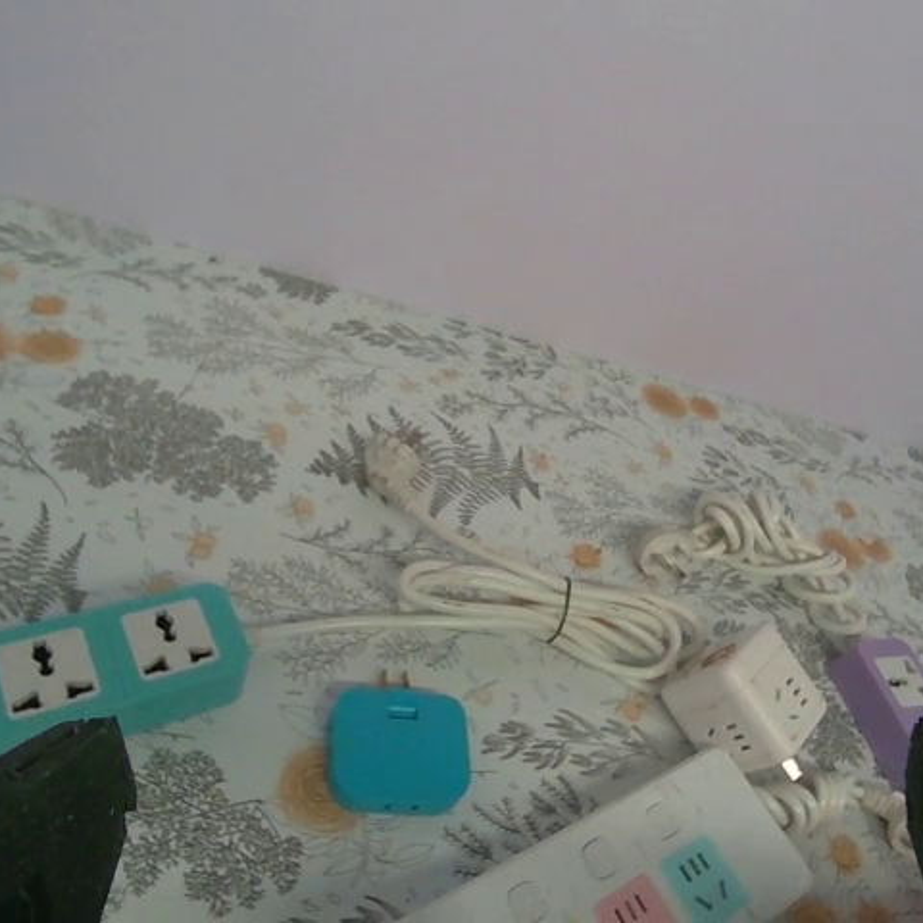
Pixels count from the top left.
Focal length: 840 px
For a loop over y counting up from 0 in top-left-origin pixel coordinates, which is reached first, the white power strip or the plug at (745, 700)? The plug
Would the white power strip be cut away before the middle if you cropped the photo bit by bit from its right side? Yes
